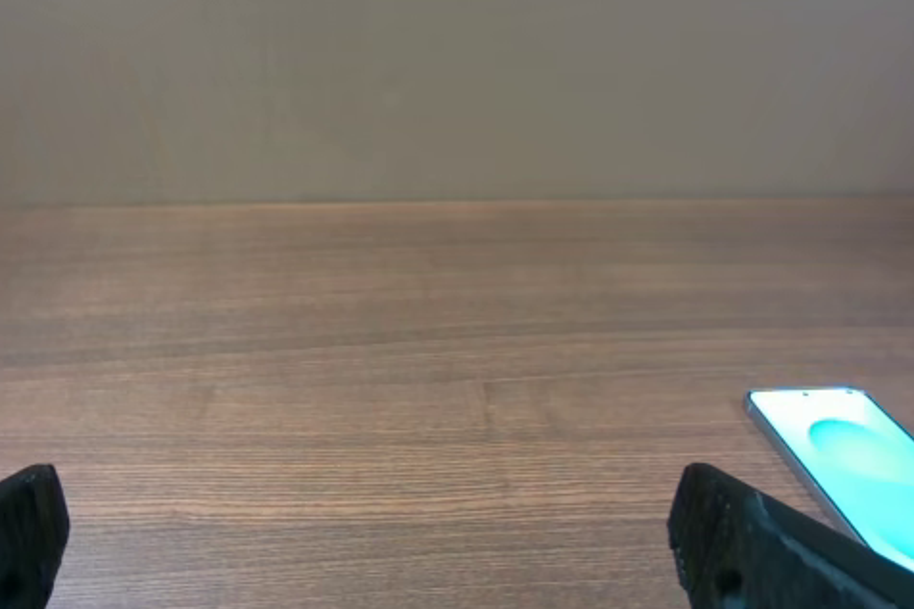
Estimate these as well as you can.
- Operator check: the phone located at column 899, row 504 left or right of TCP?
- Right.
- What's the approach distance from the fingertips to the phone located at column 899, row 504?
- 14.6 centimetres.
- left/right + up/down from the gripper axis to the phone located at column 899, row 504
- Right by 25.1 centimetres, down by 15.5 centimetres.
